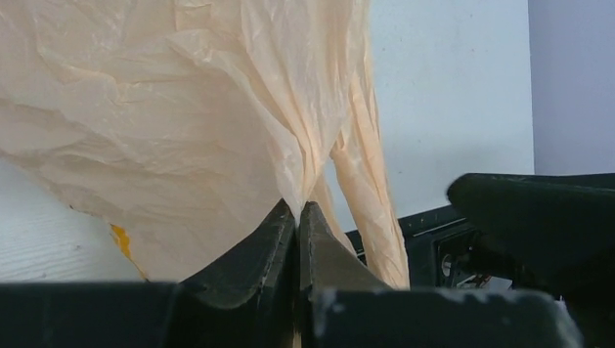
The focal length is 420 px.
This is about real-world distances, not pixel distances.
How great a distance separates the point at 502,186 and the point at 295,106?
0.280 ft

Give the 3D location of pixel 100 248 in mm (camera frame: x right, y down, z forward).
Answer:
(-147, 53, 304)

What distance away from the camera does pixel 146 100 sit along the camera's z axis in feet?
0.805

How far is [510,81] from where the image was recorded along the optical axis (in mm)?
729

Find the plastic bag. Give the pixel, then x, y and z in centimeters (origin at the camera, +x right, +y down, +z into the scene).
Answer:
[147,66], at (-9.3, -6.2, 24.5)

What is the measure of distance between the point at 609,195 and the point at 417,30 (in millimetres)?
435

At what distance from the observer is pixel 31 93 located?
241 millimetres

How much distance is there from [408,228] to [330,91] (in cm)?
41.3

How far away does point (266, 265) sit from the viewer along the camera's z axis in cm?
8.7

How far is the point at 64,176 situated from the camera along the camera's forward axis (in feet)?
0.850

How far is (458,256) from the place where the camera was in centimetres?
60.6

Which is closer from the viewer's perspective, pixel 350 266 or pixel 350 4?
pixel 350 266

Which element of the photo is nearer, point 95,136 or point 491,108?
point 95,136

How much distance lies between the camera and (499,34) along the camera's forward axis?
693 mm

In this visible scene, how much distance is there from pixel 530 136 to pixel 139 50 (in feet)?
2.484

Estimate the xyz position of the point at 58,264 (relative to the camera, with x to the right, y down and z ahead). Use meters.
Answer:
(-0.168, 0.061, 0.288)

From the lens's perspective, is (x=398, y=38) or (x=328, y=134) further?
(x=398, y=38)

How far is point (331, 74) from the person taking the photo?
0.166 meters
